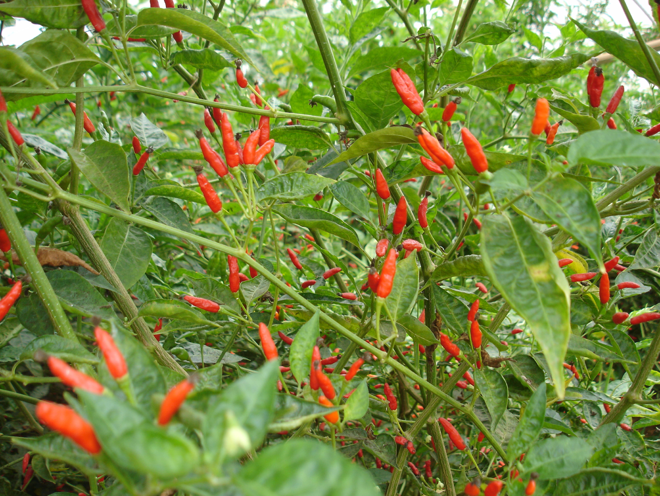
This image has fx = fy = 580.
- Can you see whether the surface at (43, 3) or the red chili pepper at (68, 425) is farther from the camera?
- The surface at (43, 3).
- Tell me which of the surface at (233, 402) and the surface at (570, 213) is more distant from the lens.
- The surface at (570, 213).
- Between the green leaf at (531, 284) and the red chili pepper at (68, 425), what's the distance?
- Around 19.7 cm.
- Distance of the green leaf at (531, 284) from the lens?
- Around 26.4 cm.
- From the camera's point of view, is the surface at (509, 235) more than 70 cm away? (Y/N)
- N.
